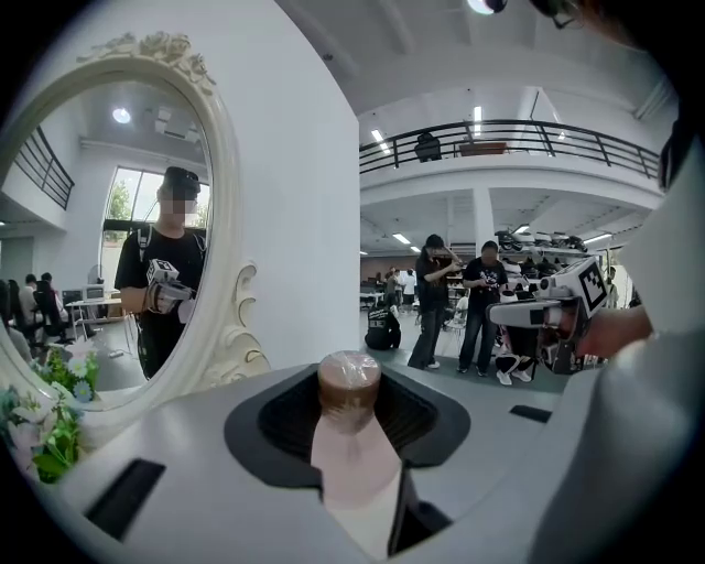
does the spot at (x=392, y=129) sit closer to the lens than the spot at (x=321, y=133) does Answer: Nope.
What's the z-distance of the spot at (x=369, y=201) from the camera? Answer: 8.7 feet.
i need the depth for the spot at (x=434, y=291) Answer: 5.6 feet.
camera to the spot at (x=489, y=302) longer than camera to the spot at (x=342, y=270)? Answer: Yep.
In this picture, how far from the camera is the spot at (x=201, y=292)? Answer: 0.7 feet.
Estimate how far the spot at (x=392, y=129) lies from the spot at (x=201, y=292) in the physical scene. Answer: 20.2 feet.
